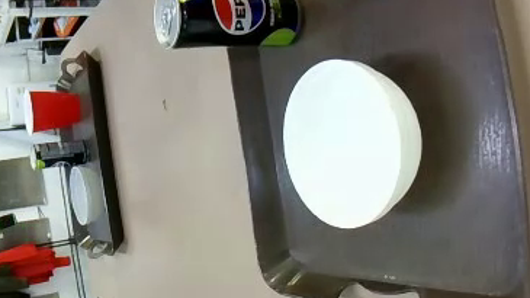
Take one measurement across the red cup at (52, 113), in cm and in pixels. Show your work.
Physical size ≈ 7.6 cm
Edges: (52, 92), (52, 130)
Apparent size = 130 − 92 = 38 px
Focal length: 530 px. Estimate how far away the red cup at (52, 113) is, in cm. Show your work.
Distance from the camera = focal length × physical size ÷ apparent size = 530 × 7.6 ÷ 38 = 106.0 cm
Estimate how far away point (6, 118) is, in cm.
424.0
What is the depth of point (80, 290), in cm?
454.7
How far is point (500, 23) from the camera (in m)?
0.260
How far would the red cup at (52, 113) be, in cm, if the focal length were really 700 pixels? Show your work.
Distance from the camera = focal length × physical size ÷ apparent size = 700 × 7.6 ÷ 38 = 140.0 cm
